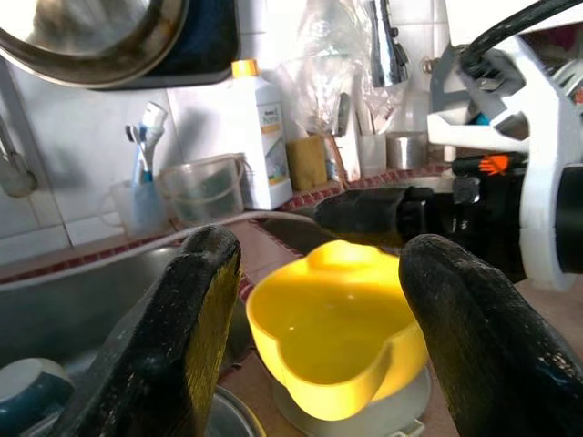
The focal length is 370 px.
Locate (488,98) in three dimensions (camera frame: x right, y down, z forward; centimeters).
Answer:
(9.4, -5.7, 17.5)

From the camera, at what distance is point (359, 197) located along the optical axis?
0.675 ft

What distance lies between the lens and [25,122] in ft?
1.638

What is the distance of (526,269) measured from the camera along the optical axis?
0.158 meters

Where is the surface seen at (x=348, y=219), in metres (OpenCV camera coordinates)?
(0.031, 0.002, 0.209)

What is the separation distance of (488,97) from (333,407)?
160mm

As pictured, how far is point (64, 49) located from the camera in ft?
1.477

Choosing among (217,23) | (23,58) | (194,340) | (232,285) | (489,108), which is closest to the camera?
(194,340)

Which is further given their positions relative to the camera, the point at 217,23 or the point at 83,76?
the point at 217,23

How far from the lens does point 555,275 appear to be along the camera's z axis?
150mm

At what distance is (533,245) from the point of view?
0.499ft

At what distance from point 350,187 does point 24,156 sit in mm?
515

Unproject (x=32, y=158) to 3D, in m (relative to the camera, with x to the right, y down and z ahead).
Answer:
(-0.371, -0.082, 0.513)

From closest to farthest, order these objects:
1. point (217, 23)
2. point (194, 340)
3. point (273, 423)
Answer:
point (194, 340) < point (273, 423) < point (217, 23)

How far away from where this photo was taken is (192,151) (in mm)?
616

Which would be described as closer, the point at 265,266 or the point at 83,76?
the point at 265,266

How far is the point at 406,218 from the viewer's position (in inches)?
7.30

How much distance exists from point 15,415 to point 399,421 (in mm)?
380

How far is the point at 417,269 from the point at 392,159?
2.287ft

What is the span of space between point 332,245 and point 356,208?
7.8cm

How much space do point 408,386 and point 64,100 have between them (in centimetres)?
56.4

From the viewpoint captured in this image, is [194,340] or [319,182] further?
[319,182]

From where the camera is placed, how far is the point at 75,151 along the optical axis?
53.5 centimetres
